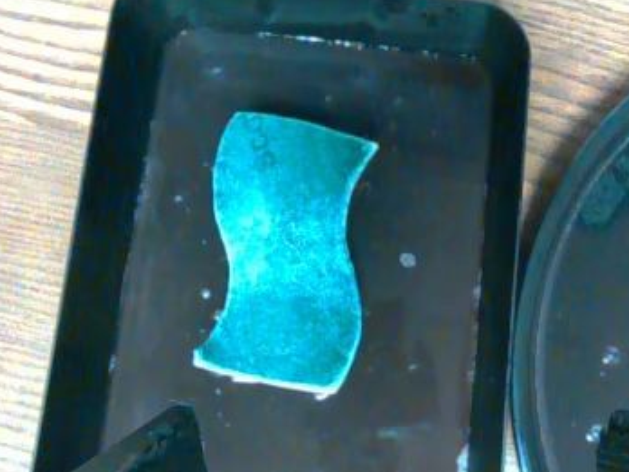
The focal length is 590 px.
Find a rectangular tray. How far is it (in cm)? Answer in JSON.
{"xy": [394, 67], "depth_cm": 30.0}
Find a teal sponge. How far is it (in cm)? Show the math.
Location: (282, 340)
Endpoints: (273, 385), (301, 122)
Span in pixels = sqrt((301 - 273)**2 + (385 - 122)**2) = 264 px
Physical span ~ 11.4 cm
Depth = focal length * physical span / span in pixels = 590 * 11.4 / 264 = 25.5 cm
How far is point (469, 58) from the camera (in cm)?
30.1
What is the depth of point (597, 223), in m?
0.29
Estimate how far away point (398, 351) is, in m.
0.28
